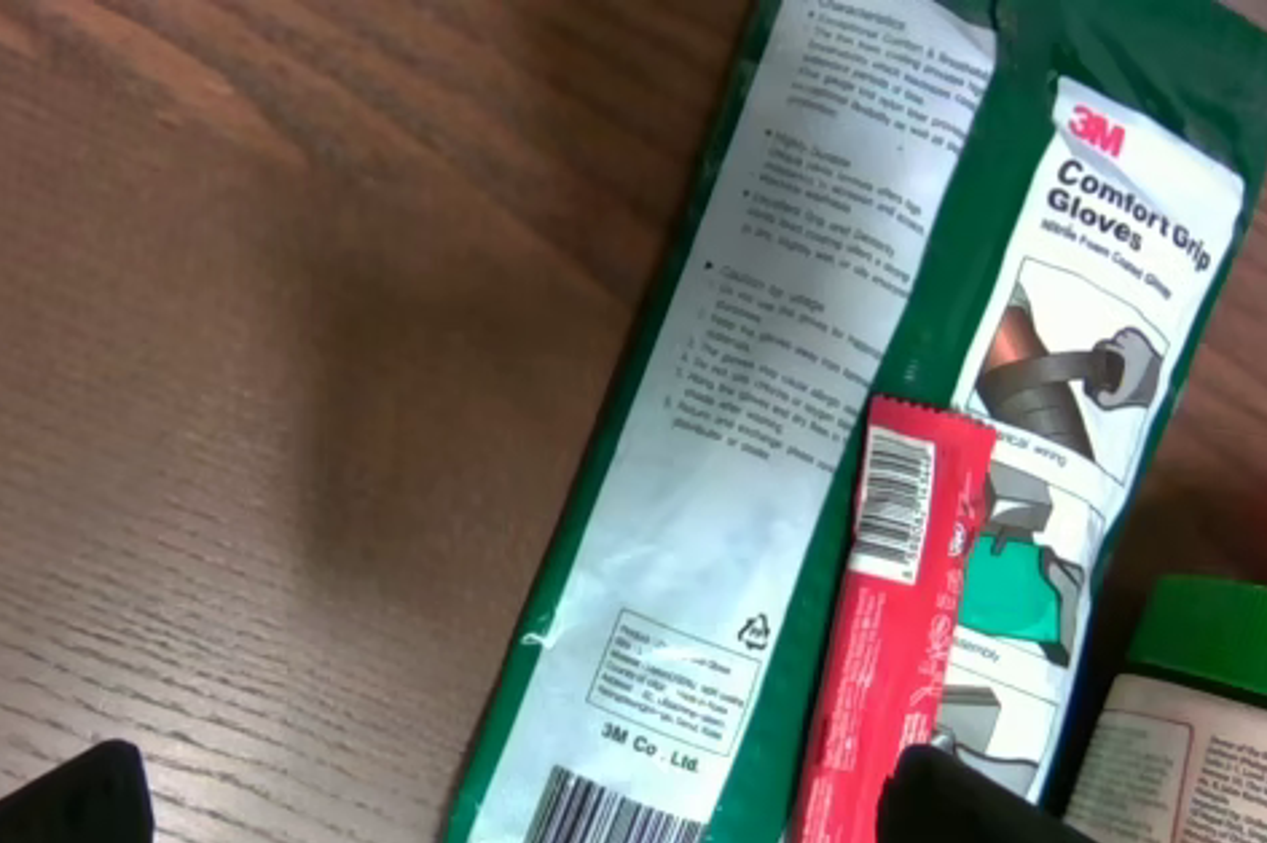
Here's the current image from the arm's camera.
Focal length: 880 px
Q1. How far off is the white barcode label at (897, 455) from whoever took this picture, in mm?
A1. Roughly 195 mm.

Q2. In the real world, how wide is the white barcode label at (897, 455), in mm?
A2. Roughly 15 mm.

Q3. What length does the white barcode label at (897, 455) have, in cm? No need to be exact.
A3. Roughly 3 cm.

